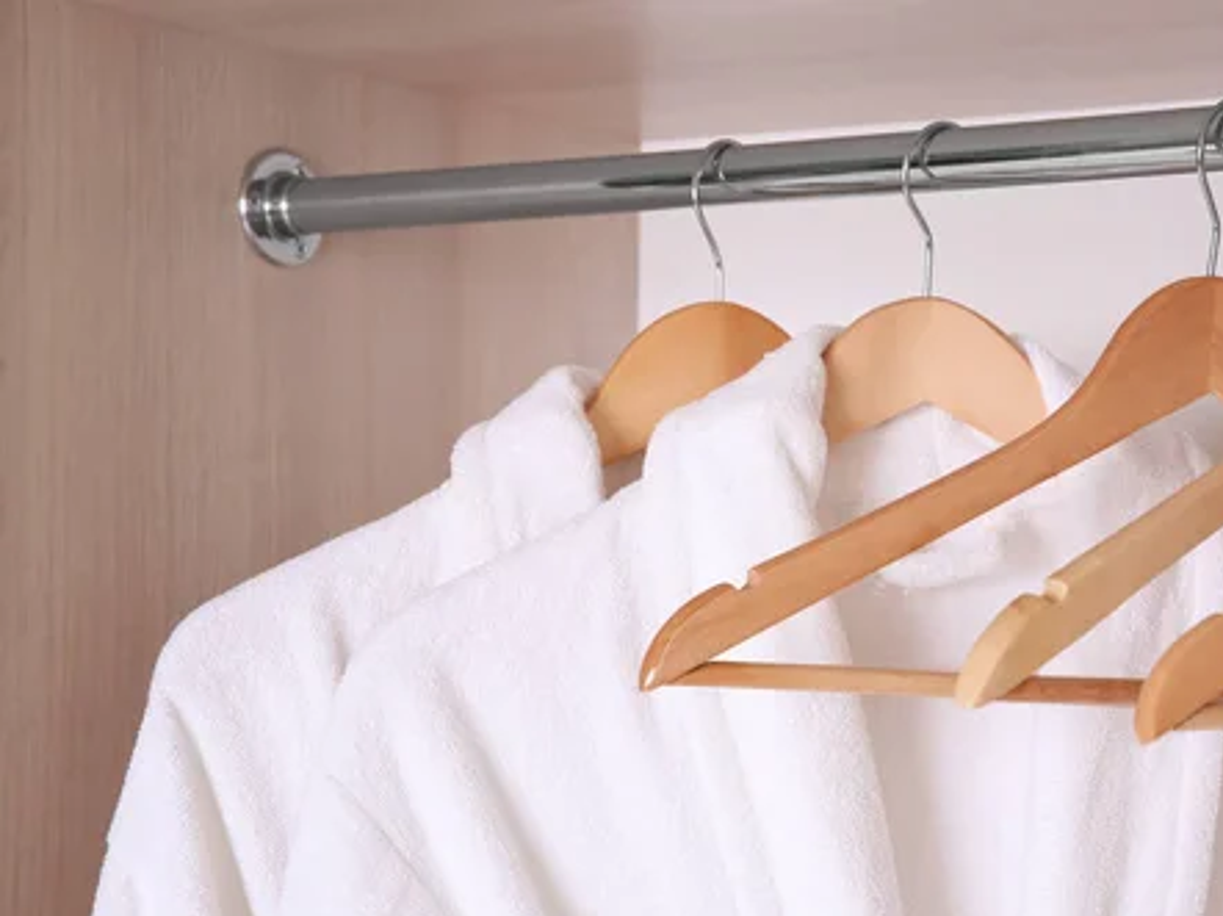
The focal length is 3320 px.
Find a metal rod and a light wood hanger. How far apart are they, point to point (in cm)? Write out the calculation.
Metal rod: pixel (961, 156), depth: about 127.3 cm
Light wood hanger: pixel (679, 352), depth: about 133.5 cm
Offset in the image plane: about 13.2 cm
Depth offset = 133.5 - 127.3 = 6.2 cm
Straight-line distance = sqrt(offset in the image plane^2 + depth offset^2) = sqrt(13.2^2 + 6.2^2) = 14.6 cm
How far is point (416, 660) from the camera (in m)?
1.226
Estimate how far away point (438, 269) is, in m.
1.559
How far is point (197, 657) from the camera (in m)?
1.296
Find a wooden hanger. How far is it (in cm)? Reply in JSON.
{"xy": [1072, 433], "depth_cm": 118.3}
